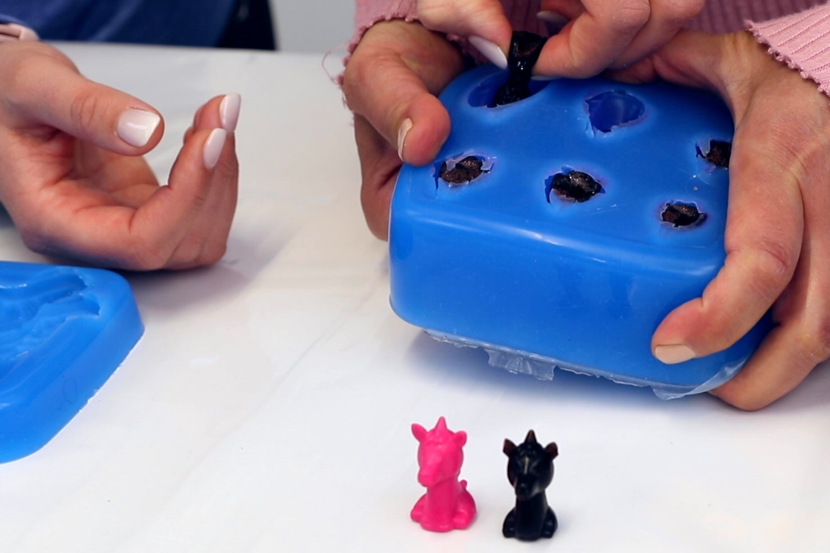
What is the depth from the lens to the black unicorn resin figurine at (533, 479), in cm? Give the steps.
Edge pixels: (531, 430), (529, 541)
True size across the view ~ 4.7 cm
Apparent size = sqrt((531 - 529)**2 + (541 - 430)**2) = 111 px
Focal length ~ 1100 px
Depth = focal length * true size / apparent size = 1100 * 4.7 / 111 = 46.6 cm
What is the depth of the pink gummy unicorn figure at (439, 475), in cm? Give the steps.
Edge pixels: (440, 417), (454, 530)
True size across the view ~ 4.9 cm
Apparent size = sqrt((454 - 440)**2 + (530 - 417)**2) = 114 px
Depth = focal length * true size / apparent size = 1100 * 4.9 / 114 = 47.3 cm
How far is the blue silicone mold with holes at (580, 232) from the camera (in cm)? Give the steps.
Edge pixels: (398, 315), (771, 315)
True size across the view ~ 18.6 cm
Apparent size = 771 - 398 = 373 px
Depth = focal length * true size / apparent size = 1100 * 18.6 / 373 = 54.9 cm
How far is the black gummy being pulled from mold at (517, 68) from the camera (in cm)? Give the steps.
Edge pixels: (530, 32), (509, 104)
True size across the view ~ 4.3 cm
Apparent size = sqrt((530 - 509)**2 + (104 - 32)**2) = 75 px
Depth = focal length * true size / apparent size = 1100 * 4.3 / 75 = 63.1 cm
